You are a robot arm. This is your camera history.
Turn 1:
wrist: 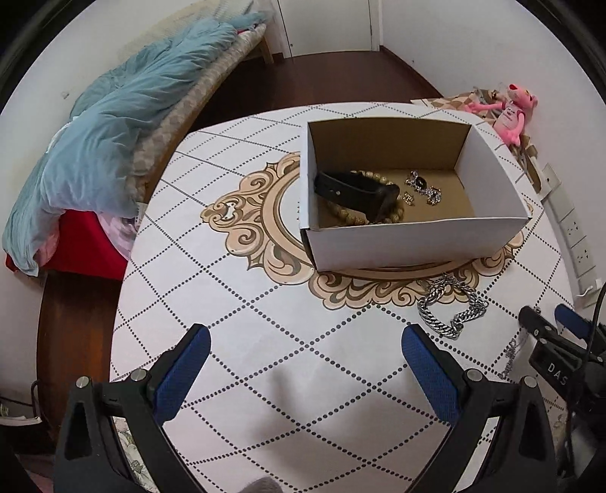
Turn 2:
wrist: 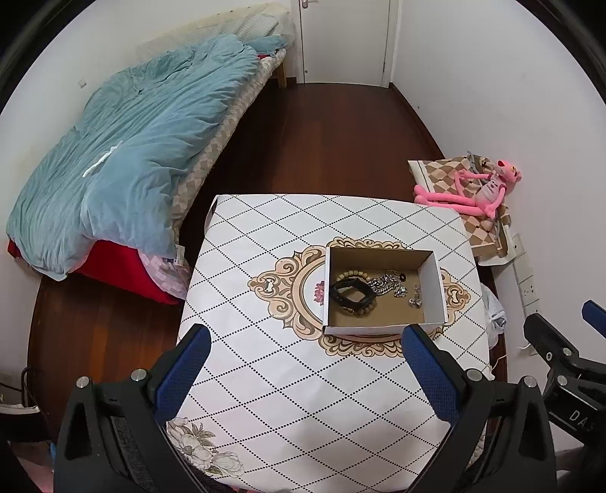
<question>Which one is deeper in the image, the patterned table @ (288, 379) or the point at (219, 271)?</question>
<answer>the point at (219, 271)</answer>
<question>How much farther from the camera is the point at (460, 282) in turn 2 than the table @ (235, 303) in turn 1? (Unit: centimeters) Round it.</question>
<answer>18 cm</answer>
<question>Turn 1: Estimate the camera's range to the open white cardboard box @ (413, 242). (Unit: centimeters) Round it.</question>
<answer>15 cm</answer>
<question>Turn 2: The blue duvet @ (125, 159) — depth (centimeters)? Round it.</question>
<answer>37 cm</answer>
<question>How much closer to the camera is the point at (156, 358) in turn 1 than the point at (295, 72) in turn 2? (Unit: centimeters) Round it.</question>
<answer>157 cm</answer>
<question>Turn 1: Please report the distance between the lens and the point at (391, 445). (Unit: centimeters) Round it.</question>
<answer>13 cm</answer>
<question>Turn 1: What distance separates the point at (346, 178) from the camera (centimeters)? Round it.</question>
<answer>20 cm</answer>
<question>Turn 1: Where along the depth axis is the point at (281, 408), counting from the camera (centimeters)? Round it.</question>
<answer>15 cm</answer>
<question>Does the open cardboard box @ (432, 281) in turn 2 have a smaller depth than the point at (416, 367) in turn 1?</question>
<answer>nope</answer>
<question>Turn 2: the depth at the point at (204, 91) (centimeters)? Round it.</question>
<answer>60 cm</answer>
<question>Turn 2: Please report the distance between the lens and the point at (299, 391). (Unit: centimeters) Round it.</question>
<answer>31 cm</answer>
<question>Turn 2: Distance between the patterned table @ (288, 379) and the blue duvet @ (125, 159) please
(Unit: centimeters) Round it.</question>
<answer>55 cm</answer>
